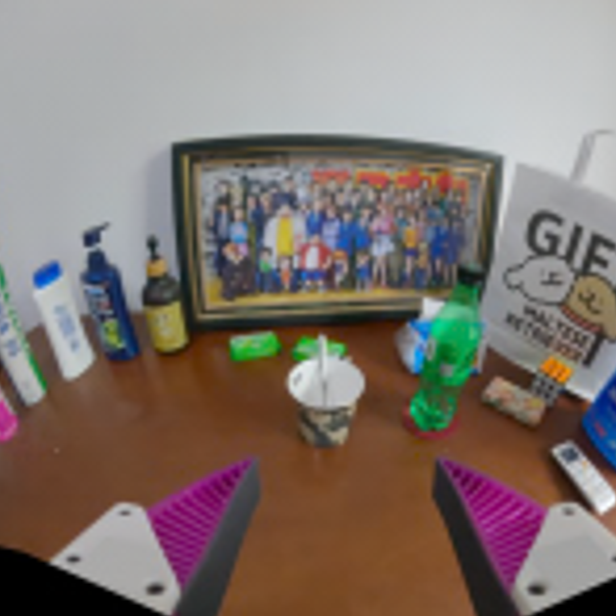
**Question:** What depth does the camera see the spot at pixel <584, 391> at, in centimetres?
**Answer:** About 50.1 centimetres.

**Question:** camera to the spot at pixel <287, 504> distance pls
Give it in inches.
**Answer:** About 15.5 inches.

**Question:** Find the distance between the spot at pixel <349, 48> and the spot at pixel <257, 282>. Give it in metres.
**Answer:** About 0.474 metres.

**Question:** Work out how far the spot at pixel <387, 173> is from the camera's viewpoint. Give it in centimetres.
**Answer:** About 63.0 centimetres.

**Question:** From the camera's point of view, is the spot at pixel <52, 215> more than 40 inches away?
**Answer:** No.

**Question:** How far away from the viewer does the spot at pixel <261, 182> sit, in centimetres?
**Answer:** About 61.3 centimetres.

